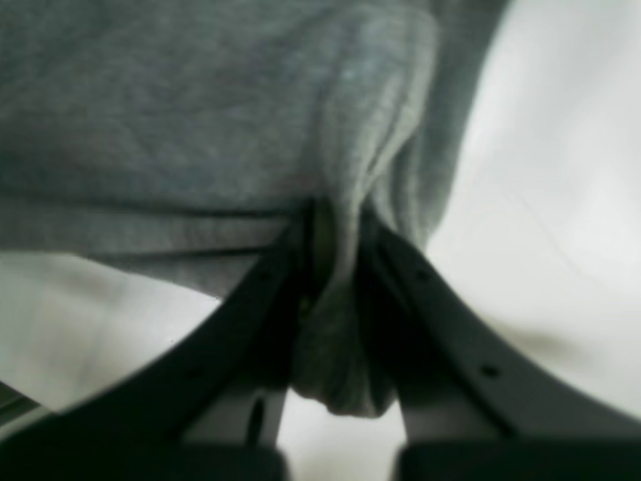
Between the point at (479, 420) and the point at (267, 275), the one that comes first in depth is the point at (479, 420).
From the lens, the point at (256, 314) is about 7 cm away.
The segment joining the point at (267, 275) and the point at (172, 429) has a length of 4 cm.
